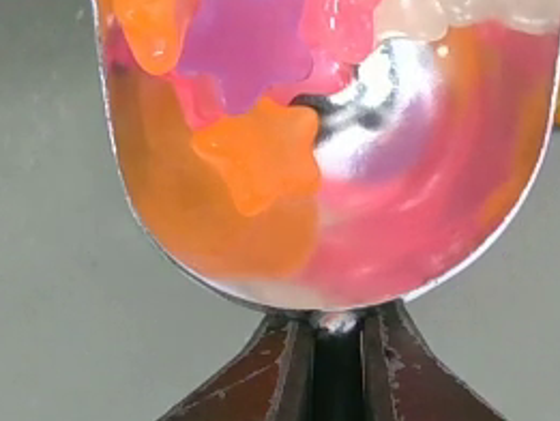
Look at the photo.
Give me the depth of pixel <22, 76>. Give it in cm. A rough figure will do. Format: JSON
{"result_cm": 20}
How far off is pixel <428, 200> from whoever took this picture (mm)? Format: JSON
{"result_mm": 114}
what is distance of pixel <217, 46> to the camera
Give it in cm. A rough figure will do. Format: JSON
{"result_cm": 11}
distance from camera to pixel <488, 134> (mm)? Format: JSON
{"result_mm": 113}
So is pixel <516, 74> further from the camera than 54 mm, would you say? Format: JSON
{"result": true}
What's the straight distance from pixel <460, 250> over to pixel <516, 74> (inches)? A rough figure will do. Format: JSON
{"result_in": 1}
